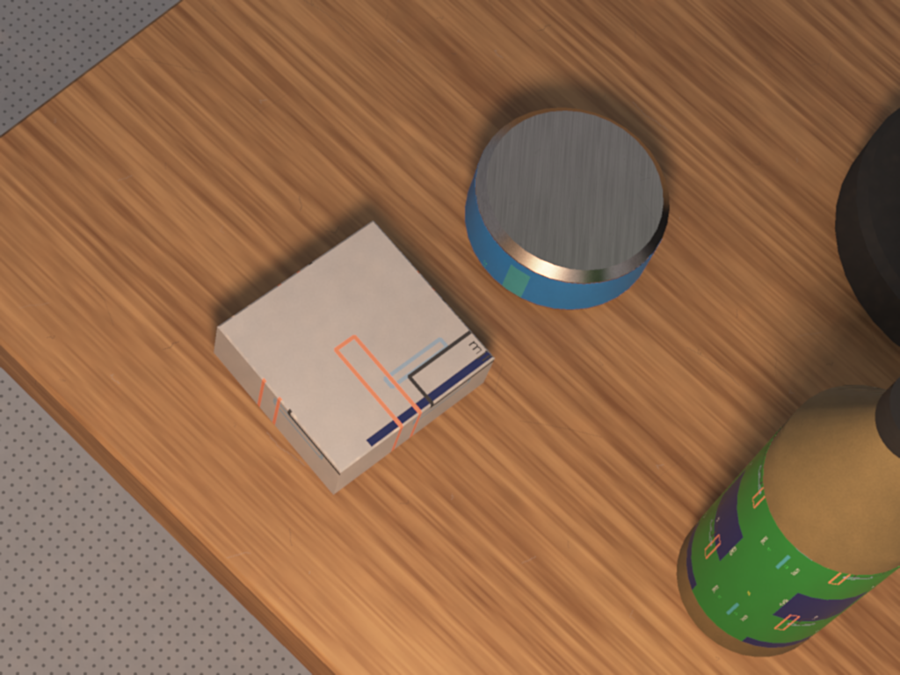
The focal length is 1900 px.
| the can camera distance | 804 mm |
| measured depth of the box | 767 mm |
